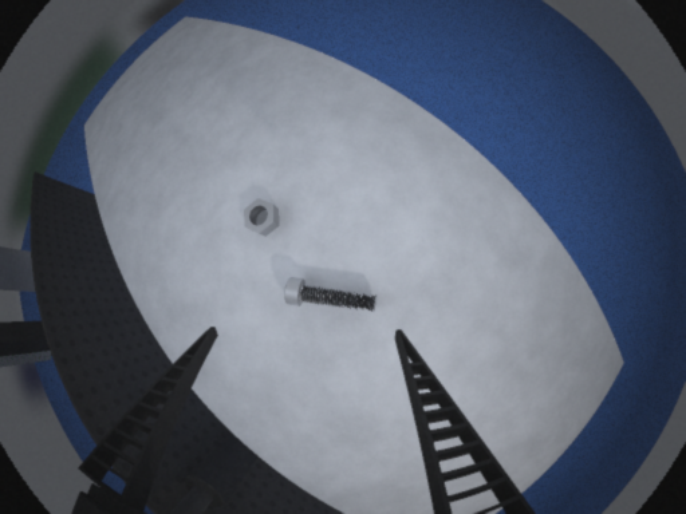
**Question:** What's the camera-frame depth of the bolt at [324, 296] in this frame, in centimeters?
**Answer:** 25.2 centimeters.

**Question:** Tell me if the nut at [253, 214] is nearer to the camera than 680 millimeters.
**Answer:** Yes.

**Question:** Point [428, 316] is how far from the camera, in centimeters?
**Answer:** 26.2 centimeters.

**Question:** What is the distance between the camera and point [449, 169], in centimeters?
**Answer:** 27.7 centimeters.

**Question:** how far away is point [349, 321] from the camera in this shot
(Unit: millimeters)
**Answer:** 269 millimeters.

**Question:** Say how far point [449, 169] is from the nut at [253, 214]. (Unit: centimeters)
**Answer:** 25.5 centimeters.

